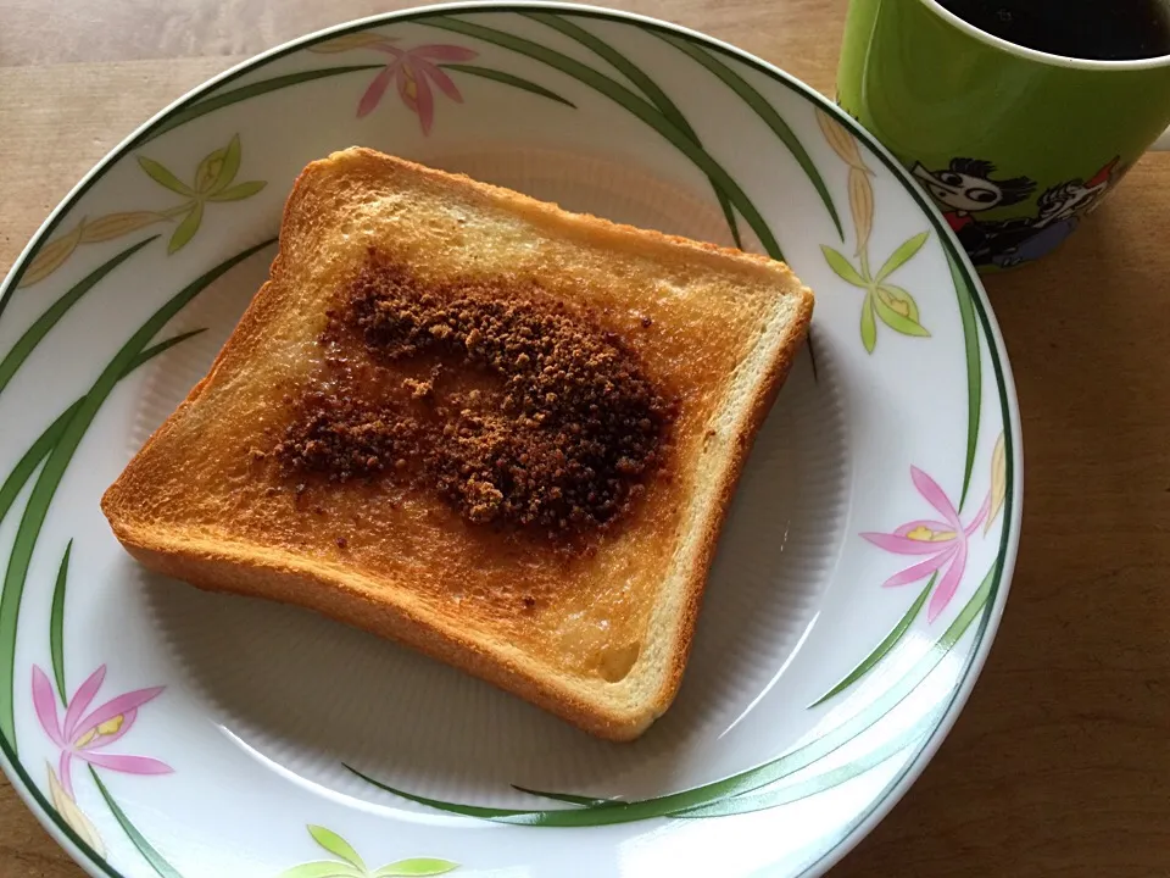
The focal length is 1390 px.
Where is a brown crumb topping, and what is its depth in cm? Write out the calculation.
Location: (480, 404)
Opposite edges: (327, 367), (663, 444)
Apparent size = √((663 − 327)² + (444 − 367)²) = 345 px
Real size ≈ 7.5 cm
Distance = focal length × real size / apparent size = 1390 × 7.5 / 345 = 30.2 cm
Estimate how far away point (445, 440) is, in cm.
30.2
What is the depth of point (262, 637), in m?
0.301
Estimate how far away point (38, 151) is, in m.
0.346
